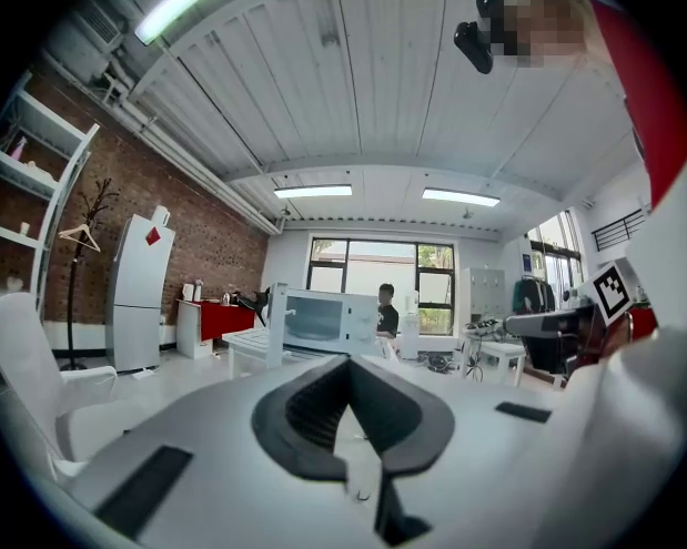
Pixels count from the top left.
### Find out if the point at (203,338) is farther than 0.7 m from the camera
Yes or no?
Yes

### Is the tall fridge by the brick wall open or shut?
It is shut.

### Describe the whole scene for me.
This is a bright room with a brick wall on the left, a pale ribbed ceiling with strip lights, and large windows. A microwave sits in the middle, with a person in dark clothes behind it and a fridge and coat stand to the left. Dark gripper jaws are in the foreground, and there is more furniture and equipment on the right.

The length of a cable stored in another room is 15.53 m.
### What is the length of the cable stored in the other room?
15.53 m

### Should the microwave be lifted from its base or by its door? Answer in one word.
Base

